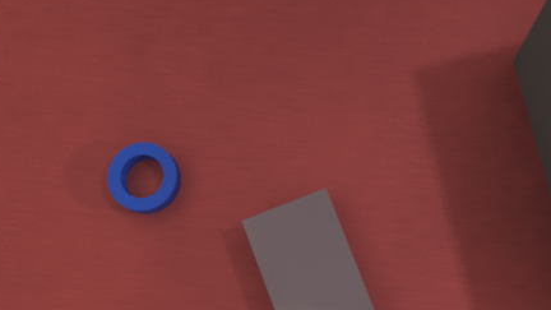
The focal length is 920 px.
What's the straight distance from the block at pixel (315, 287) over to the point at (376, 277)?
My estimate is 59 mm.
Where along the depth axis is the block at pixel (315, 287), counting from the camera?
Estimated at 623 mm.
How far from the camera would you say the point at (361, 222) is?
Around 670 mm.
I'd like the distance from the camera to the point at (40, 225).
I'd estimate 691 mm.
